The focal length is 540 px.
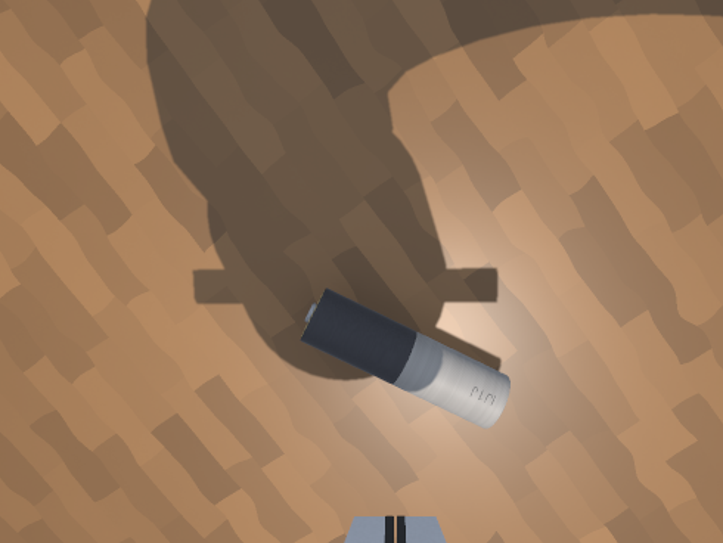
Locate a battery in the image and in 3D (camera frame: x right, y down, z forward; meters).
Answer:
[406,359], at (0.014, 0.026, 0.162)

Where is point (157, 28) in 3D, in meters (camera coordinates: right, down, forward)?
(-0.062, -0.074, 0.167)

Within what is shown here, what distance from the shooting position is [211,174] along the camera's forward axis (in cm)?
17.4

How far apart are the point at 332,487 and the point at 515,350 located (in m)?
0.079

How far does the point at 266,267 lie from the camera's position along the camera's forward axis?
0.178m

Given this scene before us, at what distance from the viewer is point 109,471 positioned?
19.4 cm

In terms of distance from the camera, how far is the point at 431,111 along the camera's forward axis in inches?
6.56

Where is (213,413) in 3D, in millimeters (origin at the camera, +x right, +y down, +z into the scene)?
(-50, 48, 188)

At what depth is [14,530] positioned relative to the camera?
20.0 centimetres

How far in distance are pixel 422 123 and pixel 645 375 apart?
0.112 metres

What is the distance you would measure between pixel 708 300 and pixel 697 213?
2.9cm

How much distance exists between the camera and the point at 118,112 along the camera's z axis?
0.565 ft

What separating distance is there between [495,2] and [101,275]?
15.1cm

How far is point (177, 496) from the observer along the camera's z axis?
0.194 metres

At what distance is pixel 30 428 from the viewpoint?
0.193 m
